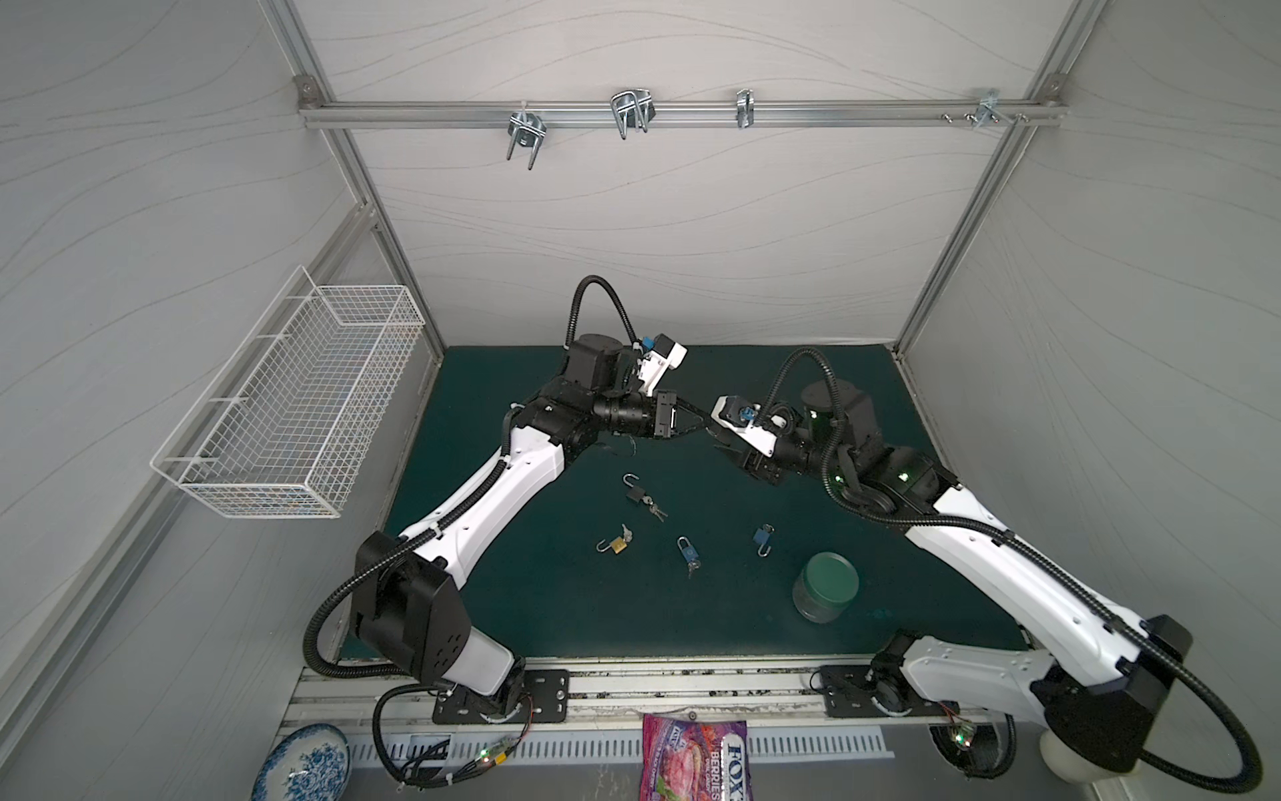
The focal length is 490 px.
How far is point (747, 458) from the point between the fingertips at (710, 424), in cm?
9.5
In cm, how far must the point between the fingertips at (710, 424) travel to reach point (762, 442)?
11.0
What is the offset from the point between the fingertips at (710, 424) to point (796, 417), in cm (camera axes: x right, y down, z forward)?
10.8, -1.3, -6.0
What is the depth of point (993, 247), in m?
0.965
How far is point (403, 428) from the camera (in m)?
1.114
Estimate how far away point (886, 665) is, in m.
0.663
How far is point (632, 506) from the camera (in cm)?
96.9
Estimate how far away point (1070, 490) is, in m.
0.784
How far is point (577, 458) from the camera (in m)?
0.601
